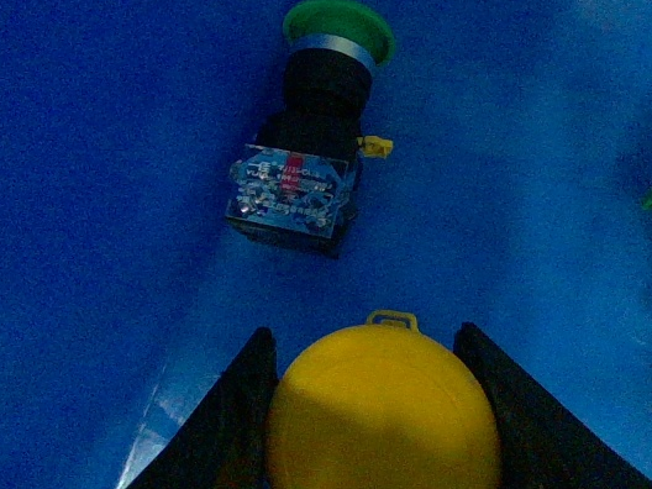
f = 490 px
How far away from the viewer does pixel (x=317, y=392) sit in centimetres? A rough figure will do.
8 centimetres
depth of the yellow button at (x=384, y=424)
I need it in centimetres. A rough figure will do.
8 centimetres
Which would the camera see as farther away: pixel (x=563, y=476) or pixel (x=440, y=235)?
Pixel (x=440, y=235)
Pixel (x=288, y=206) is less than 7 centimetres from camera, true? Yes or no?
No
